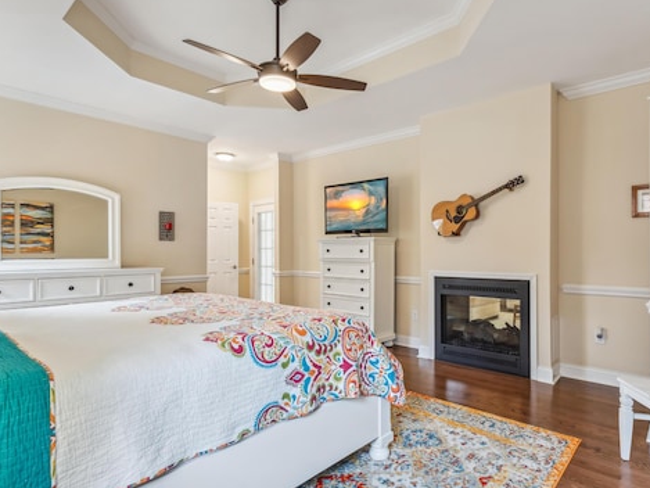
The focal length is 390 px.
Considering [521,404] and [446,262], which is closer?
[521,404]

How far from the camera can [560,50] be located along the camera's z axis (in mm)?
2630

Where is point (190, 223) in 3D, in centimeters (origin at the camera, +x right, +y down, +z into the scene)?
(-157, -23, 490)

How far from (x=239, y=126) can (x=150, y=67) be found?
1191 mm

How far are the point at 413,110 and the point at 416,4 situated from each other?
1301 mm

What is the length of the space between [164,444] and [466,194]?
126 inches

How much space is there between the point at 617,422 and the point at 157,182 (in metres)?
4.78

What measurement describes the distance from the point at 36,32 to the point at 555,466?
408cm

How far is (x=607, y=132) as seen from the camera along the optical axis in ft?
9.93

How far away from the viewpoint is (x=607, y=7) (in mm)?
2144

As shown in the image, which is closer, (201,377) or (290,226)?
(201,377)

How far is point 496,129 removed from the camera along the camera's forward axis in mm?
3459

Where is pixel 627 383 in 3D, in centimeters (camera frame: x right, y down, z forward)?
(162, 75, 188)

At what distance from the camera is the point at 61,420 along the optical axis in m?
1.14

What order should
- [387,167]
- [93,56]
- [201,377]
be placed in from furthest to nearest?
[387,167] → [93,56] → [201,377]

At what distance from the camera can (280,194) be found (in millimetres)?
5774

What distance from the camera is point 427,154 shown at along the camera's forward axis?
4.01m

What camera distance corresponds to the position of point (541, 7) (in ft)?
7.21

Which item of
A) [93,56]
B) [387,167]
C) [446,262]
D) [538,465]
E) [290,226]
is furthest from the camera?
[290,226]

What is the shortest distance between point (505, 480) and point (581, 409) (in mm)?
1171

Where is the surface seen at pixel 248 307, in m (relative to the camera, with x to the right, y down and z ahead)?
(-0.44, 0.38, 2.41)

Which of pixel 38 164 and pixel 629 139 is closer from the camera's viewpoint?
pixel 629 139

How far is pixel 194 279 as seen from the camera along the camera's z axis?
4935mm
